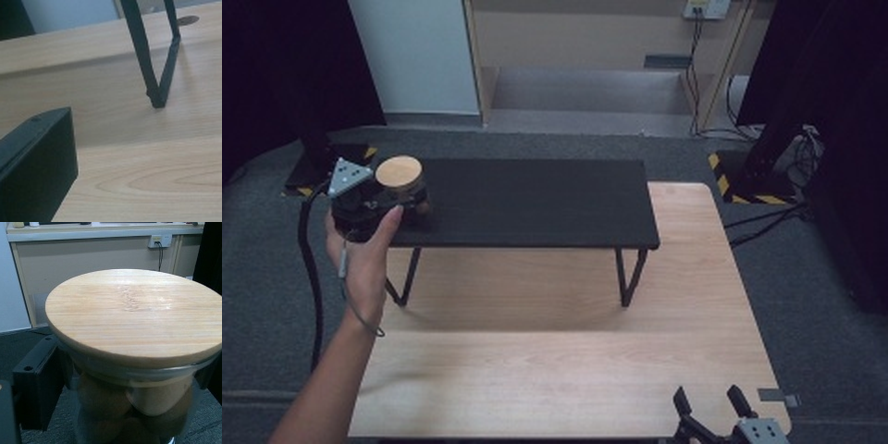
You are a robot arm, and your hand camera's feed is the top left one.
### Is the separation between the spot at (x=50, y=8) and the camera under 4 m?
yes

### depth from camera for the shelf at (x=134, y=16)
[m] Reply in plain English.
Roughly 0.246 m.

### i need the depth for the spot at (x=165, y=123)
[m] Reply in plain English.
It's about 0.287 m away.

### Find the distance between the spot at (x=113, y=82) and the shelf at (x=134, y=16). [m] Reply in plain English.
Around 0.161 m.

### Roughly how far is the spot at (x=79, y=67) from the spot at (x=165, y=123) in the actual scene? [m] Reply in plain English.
Close to 0.231 m.

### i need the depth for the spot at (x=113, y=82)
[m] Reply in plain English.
Its depth is about 0.402 m.

